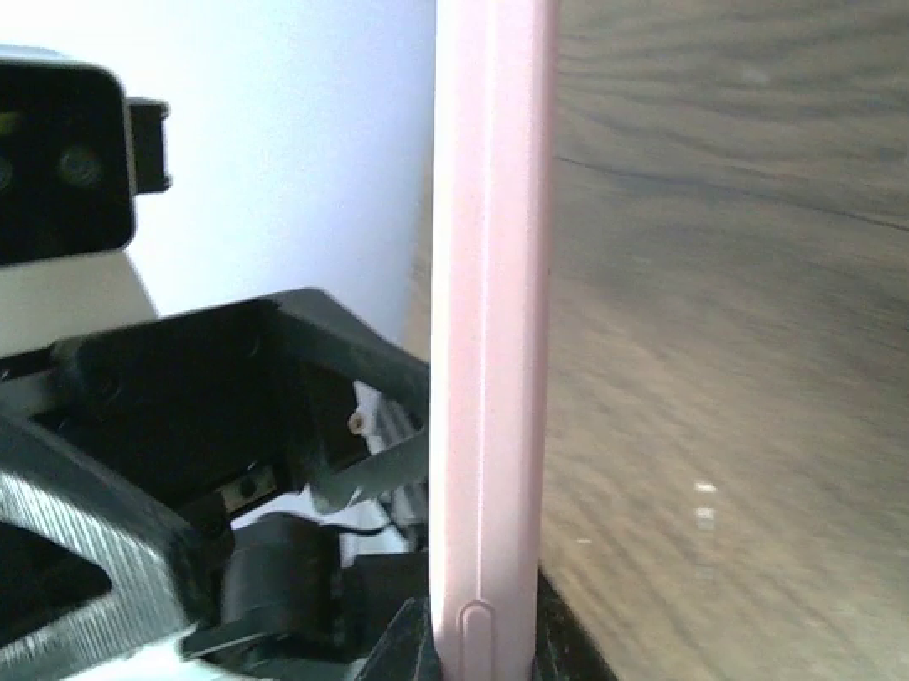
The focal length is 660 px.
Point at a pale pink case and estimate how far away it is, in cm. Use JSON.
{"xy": [495, 46], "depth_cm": 6.3}
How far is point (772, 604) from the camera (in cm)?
18.5
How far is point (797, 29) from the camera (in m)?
0.185
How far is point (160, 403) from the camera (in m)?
0.163
